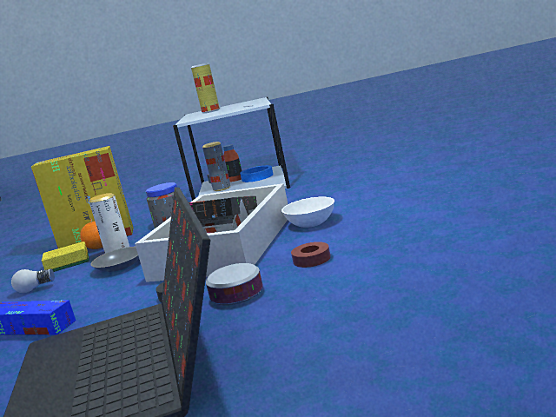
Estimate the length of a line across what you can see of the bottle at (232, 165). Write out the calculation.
Actual size ≈ 10.6 cm
Endpoints: (228, 145), (236, 180)
Size in pixels = sqrt((236 - 228)^2 + (180 - 145)^2) = 36 px
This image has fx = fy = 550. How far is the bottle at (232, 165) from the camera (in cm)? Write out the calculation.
Distance = focal length * actual size / size in pixels = 550 * 10.6 / 36 = 161.9 cm
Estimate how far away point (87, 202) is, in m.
1.291
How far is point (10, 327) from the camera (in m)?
0.883
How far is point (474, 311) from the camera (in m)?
0.664
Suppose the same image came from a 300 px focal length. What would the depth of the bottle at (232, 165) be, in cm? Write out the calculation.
Distance = focal length * actual size / size in pixels = 300 * 10.6 / 36 = 88.3 cm
